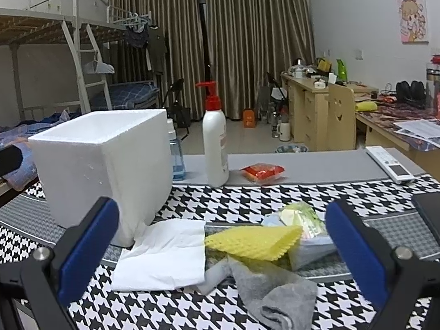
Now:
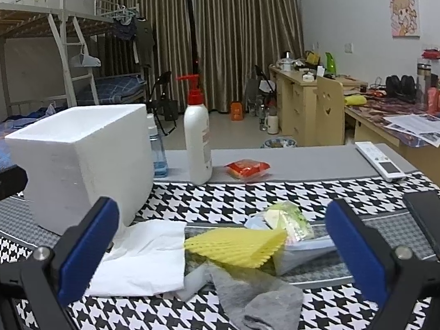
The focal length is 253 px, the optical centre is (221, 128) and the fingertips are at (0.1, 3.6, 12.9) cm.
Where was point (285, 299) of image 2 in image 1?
[301, 291]
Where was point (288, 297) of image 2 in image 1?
[304, 289]
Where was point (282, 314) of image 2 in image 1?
[298, 305]
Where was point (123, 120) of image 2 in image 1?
[145, 124]
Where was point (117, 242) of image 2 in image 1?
[139, 240]
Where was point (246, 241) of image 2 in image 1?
[263, 237]
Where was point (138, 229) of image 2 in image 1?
[159, 228]
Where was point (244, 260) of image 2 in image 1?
[262, 253]
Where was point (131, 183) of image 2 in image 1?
[151, 184]
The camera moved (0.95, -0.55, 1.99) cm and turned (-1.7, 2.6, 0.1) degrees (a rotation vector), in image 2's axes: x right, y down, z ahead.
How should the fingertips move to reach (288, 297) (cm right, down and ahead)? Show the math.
Same point in image 1: (304, 289)
Lens distortion: large, but it has little effect on this depth
Without the rotation = (304, 289) rotated by (1.7, -2.6, -0.1) degrees = (290, 276)
Parallax in y = 276 - 297 = -21 px
Pixels from centre = 276 - 128 = 148 px
Depth = (focal length · move down - pixels from centre · move ahead) / parallax = (253 · (-0.55) - 148 · 1.99) / (-21) = (-139.15 - 294.52) / (-21) = -433.67 / (-21) = 20.7 cm
Right of the camera ≈ 6.8 cm
Down from the camera ≈ 17.2 cm
From the fingertips = (right, down, depth) - fingertips = (6.8, 17.2, 20.7) - (0.1, 3.6, 12.9) = (6.7, 13.6, 7.8) cm
If I closed now, would that point be between the fingertips? no
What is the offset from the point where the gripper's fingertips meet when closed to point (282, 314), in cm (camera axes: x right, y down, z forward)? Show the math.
Same point in image 1: (298, 305)
Lens distortion: too large to triangulate
Depth by eye ≈ 17.7 cm
Right of the camera ≈ 5.5 cm
Down from the camera ≈ 16.9 cm
From the fingertips = (right, down, depth) - fingertips = (5.5, 16.9, 17.7) - (0.1, 3.6, 12.9) = (5.4, 13.3, 4.8) cm
If I closed now, would that point be between the fingertips? no
